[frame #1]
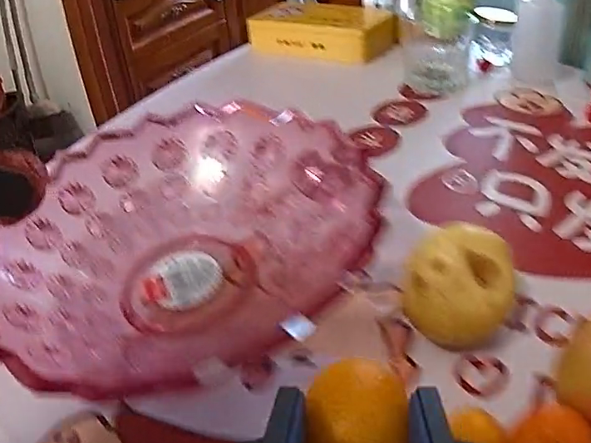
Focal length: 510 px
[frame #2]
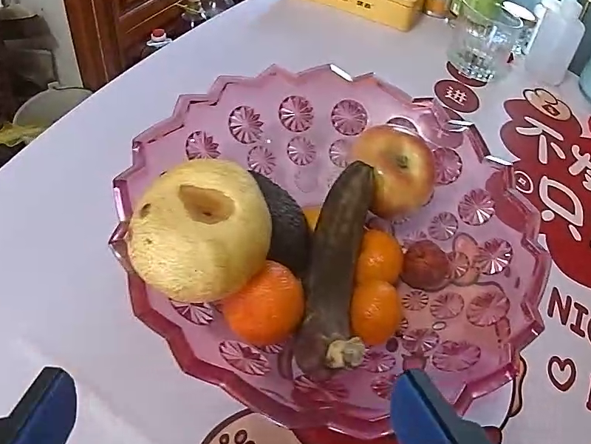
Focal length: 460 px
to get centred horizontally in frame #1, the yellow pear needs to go left.
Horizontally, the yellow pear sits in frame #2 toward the left.
